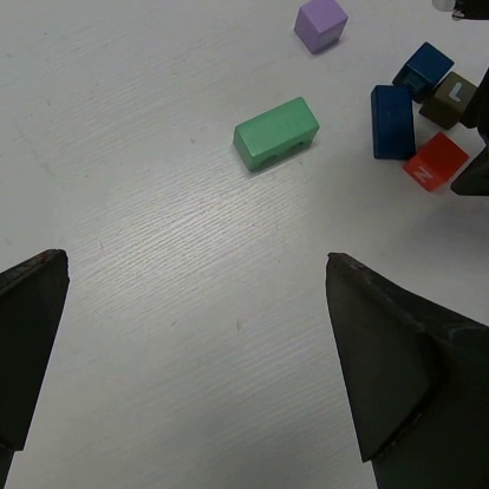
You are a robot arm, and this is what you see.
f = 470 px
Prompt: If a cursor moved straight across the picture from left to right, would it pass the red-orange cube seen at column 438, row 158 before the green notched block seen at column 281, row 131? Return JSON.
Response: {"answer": "no"}

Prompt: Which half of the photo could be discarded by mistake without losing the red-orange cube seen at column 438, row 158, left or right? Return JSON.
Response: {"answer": "left"}

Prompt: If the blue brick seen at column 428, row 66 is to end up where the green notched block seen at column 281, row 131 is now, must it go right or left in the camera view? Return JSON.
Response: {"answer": "left"}

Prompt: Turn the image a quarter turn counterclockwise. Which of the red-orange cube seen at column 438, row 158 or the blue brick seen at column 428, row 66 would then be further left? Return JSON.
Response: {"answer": "the blue brick"}

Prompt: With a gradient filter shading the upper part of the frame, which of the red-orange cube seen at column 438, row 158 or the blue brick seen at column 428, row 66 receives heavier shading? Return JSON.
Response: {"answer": "the blue brick"}

